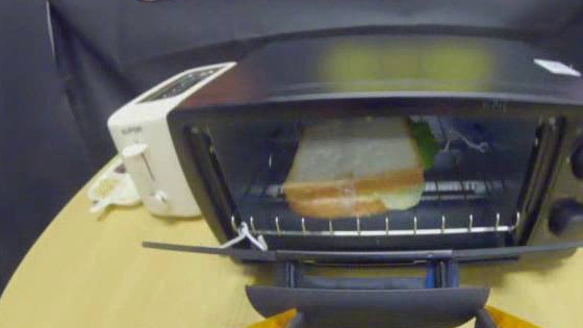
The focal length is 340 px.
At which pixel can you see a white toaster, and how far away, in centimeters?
[154, 144], 35.6 centimeters

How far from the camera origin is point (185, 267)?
33.5cm

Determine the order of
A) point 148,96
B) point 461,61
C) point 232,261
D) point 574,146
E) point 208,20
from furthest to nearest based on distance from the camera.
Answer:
point 208,20
point 148,96
point 232,261
point 461,61
point 574,146

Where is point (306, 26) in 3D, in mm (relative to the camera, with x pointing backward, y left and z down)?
(-584, -11, -295)

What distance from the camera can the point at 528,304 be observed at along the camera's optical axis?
19.8 centimetres

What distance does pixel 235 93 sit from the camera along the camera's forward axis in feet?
0.737

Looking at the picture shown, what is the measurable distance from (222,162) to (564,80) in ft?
0.859

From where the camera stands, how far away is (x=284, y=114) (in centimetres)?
20.3

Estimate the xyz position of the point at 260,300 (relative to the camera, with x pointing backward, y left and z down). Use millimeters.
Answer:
(-158, 20, 78)

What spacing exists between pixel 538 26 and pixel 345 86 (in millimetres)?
584

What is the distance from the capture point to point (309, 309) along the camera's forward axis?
149 millimetres

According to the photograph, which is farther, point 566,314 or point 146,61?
point 146,61

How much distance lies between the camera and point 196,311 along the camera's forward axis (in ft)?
0.913

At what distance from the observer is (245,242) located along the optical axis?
284mm

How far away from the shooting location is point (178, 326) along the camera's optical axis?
26.5 centimetres

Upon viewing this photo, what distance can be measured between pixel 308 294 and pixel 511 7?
670mm

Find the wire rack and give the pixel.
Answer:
(374, 222)

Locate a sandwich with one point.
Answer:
(355, 172)

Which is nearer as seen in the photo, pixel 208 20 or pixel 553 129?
pixel 553 129

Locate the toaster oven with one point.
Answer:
[396,149]

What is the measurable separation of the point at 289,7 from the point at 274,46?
265 mm
